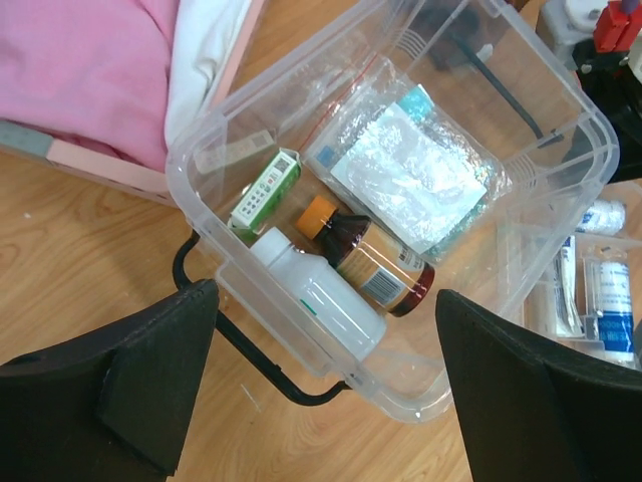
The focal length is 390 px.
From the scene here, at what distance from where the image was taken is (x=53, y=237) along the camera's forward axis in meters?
0.25

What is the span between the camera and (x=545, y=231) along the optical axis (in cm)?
22.2

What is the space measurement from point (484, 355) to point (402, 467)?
0.735ft

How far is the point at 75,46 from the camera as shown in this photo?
19.2cm

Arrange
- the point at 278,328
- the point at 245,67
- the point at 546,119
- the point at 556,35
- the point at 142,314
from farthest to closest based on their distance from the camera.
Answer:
the point at 245,67 → the point at 546,119 → the point at 556,35 → the point at 278,328 → the point at 142,314

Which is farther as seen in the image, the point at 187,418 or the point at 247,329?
the point at 247,329

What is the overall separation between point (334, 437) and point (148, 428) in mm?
206

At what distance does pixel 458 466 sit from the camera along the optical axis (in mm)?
295

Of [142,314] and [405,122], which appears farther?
[405,122]

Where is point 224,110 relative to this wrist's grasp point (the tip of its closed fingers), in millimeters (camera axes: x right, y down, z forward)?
(-43, -75, 17)

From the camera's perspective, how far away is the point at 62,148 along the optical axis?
0.597 ft

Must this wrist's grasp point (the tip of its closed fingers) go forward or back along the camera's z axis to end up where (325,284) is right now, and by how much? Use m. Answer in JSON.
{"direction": "forward", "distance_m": 0.102}

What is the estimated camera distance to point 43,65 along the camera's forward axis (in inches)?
7.33

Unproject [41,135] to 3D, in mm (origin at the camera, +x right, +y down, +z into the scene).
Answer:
(-133, -51, 180)

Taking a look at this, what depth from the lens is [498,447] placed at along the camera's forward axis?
0.306 ft

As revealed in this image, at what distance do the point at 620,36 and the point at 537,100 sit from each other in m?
0.05

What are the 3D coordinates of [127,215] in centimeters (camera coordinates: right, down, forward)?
(-13.4, -2.0, 26.2)

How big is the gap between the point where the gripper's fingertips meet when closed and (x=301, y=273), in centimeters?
10.1

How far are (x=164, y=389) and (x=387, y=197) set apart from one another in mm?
198

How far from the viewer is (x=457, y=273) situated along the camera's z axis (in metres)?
0.32

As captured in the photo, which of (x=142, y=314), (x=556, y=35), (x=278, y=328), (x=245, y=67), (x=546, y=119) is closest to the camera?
(x=142, y=314)

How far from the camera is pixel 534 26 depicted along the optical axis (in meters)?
0.40

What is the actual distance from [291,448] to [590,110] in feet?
0.93

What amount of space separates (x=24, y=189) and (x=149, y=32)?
13.1 centimetres

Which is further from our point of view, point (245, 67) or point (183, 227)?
point (245, 67)

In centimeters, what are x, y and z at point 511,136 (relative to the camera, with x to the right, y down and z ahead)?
(13.3, -7.9, 28.2)

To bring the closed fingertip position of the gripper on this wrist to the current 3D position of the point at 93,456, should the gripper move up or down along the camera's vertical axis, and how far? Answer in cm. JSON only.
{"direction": "down", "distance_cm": 2.2}
